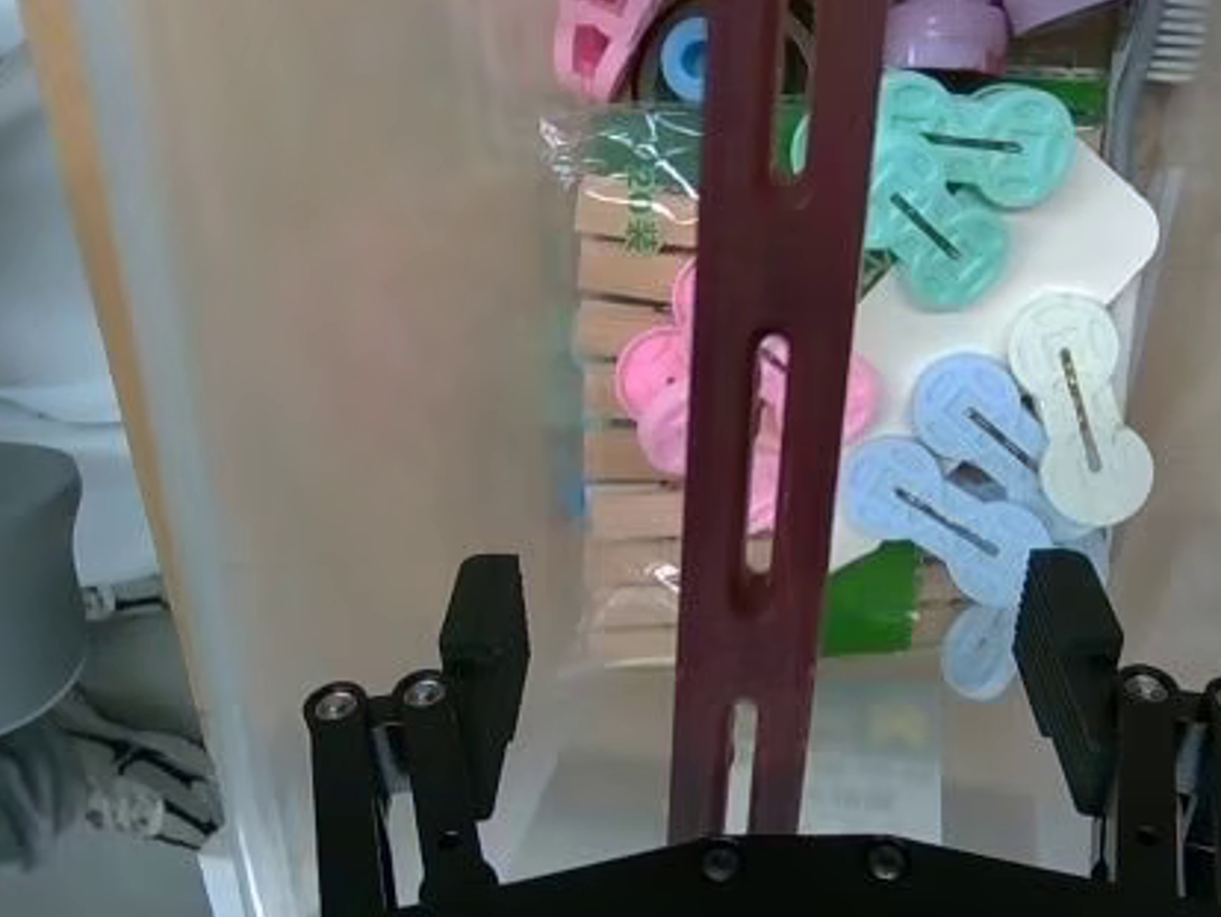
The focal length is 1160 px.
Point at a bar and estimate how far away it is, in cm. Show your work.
Position in the image: (788, 204)
Opposite edges: (697, 296), (853, 305)
Apparent size = √((853 − 697)² + (305 − 296)²) = 156 px
Physical size ≈ 1.6 cm
Depth = focal length × physical size / apparent size = 1160 × 1.6 / 156 = 11.9 cm
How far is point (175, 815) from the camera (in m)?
1.103
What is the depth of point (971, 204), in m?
0.244
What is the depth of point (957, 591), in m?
0.295
